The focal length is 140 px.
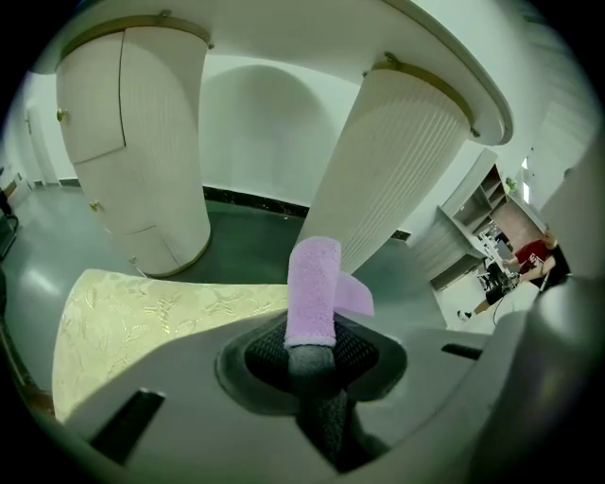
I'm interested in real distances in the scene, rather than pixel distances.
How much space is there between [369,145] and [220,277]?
63.7 cm

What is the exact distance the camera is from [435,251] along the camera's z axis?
950 millimetres

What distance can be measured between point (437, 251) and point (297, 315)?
1.401 m

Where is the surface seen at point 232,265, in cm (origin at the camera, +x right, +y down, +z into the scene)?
(-30.6, 10.4, 56.5)

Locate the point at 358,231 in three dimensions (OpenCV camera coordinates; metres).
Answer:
(0.143, -0.025, 0.357)

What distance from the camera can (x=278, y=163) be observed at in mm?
648

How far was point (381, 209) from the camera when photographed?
0.984ft

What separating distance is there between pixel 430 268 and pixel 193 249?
5.225 ft

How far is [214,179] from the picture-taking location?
0.668 metres

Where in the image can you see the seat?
(143, 320)

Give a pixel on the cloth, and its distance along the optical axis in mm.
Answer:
(314, 293), 95 mm

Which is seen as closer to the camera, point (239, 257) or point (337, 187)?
point (337, 187)

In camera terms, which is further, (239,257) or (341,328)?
(239,257)

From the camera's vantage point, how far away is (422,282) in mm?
933

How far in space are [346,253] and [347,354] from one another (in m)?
0.369

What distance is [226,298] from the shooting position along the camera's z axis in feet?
0.355

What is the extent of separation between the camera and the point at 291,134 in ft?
1.811

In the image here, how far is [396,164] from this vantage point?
8.88 inches

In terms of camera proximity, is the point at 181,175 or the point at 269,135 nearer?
the point at 181,175
